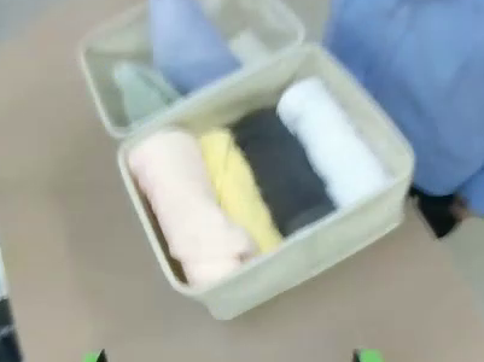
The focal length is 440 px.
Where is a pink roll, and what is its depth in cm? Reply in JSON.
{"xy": [165, 163], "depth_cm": 49.2}
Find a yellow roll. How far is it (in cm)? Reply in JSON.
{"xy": [233, 179], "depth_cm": 52.1}
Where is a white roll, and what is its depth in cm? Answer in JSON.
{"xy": [350, 171], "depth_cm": 48.9}
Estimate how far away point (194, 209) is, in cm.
45.7
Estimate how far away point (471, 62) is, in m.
0.462
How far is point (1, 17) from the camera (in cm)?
249.8
